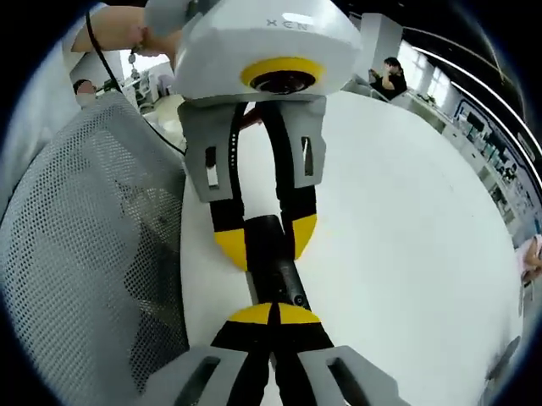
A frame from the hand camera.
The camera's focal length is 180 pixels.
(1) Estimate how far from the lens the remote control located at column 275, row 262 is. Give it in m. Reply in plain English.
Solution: The camera sees the remote control located at column 275, row 262 at a depth of 0.158 m.
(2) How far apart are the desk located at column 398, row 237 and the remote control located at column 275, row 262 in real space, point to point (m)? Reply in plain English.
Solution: Going straight from the desk located at column 398, row 237 to the remote control located at column 275, row 262 covers 0.163 m.
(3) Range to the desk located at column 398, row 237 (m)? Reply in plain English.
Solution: Measured from the camera, the desk located at column 398, row 237 is 0.187 m away.
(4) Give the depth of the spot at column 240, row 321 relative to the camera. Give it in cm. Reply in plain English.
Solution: The spot at column 240, row 321 is at a depth of 8.0 cm.
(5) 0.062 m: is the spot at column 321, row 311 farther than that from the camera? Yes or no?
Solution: yes
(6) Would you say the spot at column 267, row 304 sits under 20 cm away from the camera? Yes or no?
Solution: yes
